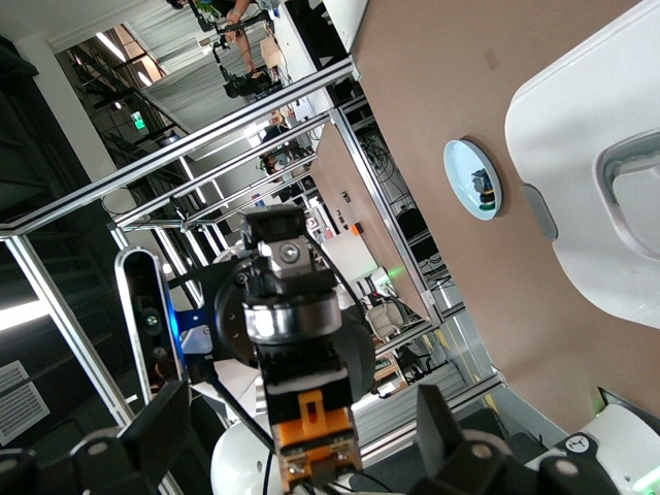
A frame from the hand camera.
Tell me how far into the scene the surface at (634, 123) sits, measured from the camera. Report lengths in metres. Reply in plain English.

The depth is 0.256 m.

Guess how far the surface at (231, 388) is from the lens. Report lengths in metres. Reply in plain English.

0.325 m or so.

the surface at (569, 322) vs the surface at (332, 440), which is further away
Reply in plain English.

I'd go with the surface at (569, 322).

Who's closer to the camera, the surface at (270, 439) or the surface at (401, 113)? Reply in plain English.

Closer: the surface at (270, 439)

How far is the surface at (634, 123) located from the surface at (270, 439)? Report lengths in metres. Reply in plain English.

Roughly 0.349 m.

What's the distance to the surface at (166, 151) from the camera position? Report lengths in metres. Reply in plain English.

Roughly 1.191 m from the viewpoint.

